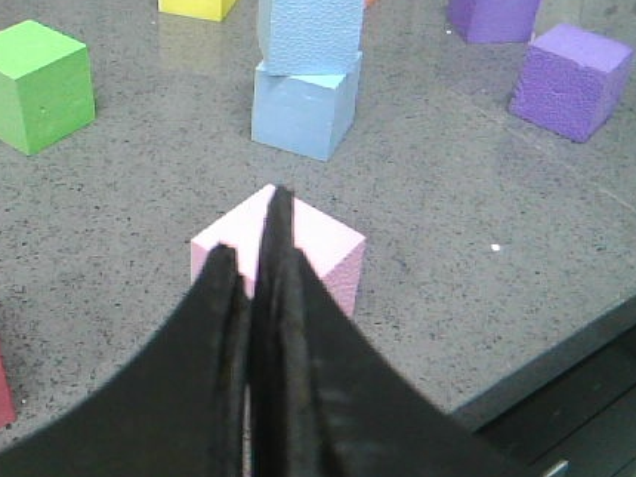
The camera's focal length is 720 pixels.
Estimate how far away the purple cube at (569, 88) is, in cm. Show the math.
Physical size ≈ 7.9 cm
Edges: (555, 130), (588, 32)
Apparent size = √((588 − 555)² + (130 − 32)²) = 103 px
Distance = focal length × physical size / apparent size = 720 × 7.9 / 103 = 55.2 cm
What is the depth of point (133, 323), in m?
0.381
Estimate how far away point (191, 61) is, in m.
0.614
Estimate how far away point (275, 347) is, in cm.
9.7
